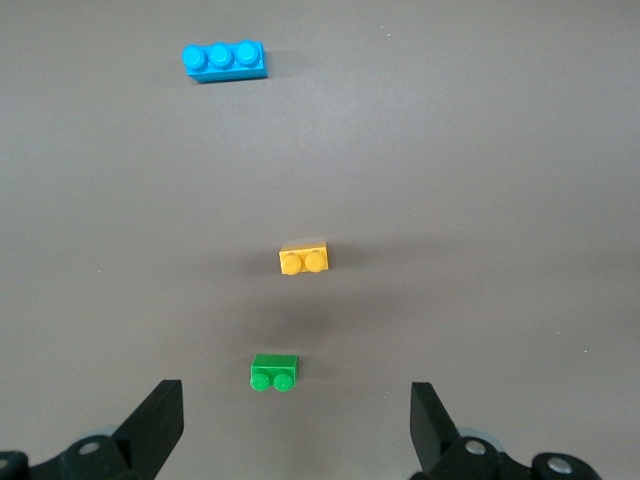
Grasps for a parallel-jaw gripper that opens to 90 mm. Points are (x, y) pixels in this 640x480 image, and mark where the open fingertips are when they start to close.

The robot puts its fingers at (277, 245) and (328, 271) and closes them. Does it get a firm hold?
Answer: Yes

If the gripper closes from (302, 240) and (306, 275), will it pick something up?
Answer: Yes

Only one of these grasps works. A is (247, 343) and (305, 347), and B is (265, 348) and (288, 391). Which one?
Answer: B

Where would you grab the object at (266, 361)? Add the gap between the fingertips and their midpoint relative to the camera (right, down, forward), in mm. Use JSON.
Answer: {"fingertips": [[246, 368], [303, 373]], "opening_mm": 84, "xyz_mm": [-70, 184, 564]}

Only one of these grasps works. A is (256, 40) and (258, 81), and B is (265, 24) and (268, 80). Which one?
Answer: A

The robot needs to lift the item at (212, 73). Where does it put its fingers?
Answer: [[225, 39], [230, 84]]

